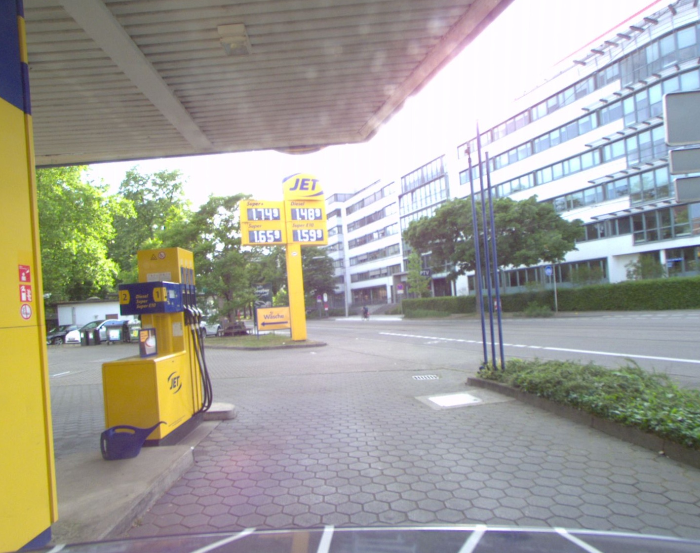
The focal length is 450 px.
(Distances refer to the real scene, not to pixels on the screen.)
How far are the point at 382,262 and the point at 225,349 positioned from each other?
54678mm

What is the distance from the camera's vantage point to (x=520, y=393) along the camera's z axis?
271 inches

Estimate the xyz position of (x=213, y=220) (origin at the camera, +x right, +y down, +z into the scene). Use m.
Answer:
(-8.46, -3.35, 27.45)

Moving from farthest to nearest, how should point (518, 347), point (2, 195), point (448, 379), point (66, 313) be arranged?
point (66, 313) → point (518, 347) → point (448, 379) → point (2, 195)

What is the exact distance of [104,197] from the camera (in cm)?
3576

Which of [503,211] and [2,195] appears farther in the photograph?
[503,211]

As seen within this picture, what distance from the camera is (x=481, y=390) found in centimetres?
789

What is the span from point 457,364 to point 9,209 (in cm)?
1181

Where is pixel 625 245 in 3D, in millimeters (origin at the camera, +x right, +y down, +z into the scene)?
(21948, -2366, 37271)

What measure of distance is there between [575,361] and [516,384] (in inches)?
240

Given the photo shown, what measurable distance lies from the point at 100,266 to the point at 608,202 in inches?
1642

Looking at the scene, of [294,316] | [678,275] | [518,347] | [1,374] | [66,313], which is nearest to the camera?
[1,374]

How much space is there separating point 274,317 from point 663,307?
73.6ft

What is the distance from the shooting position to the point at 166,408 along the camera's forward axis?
474 cm

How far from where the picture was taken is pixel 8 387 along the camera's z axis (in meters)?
2.40

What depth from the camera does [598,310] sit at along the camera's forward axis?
101ft

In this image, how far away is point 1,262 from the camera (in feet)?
8.05

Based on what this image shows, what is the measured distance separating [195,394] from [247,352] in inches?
521

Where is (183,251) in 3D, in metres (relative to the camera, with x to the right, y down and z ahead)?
(-9.85, -1.42, 26.12)

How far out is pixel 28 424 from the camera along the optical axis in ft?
7.96

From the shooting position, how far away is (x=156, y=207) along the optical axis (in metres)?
56.2

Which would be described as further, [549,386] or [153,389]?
[549,386]
